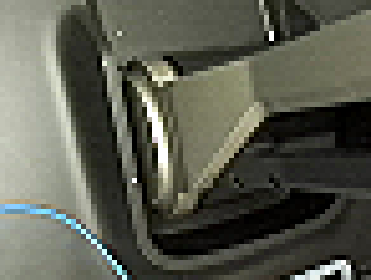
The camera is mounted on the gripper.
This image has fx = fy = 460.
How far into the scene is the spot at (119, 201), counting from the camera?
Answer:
36.9 cm.
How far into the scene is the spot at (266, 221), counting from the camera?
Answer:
43.1 cm.
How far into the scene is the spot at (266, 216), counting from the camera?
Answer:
44.6 cm.
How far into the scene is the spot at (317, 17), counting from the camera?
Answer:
47.7 cm.
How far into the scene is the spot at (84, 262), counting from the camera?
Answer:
36.7 cm.
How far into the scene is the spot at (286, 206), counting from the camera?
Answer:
45.8 cm.
